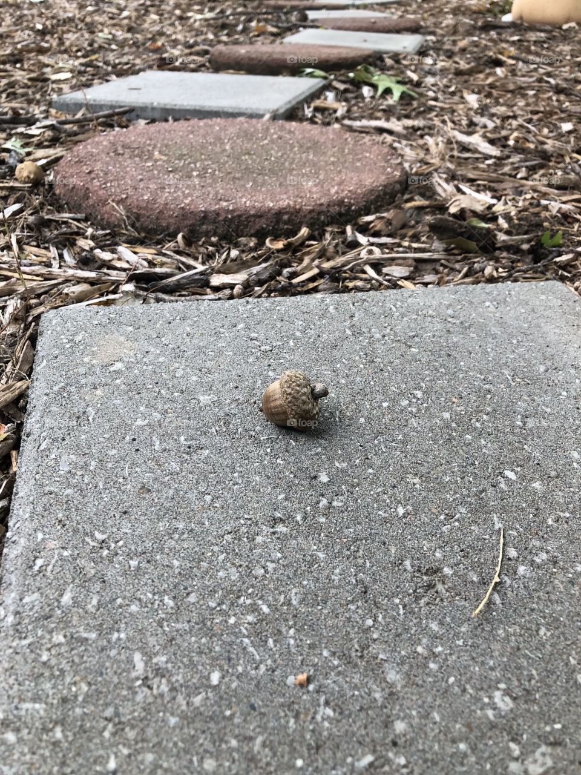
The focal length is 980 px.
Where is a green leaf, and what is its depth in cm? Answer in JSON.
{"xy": [381, 82], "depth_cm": 107.1}
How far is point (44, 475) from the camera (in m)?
0.567
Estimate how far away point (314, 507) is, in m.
0.558
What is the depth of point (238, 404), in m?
0.606
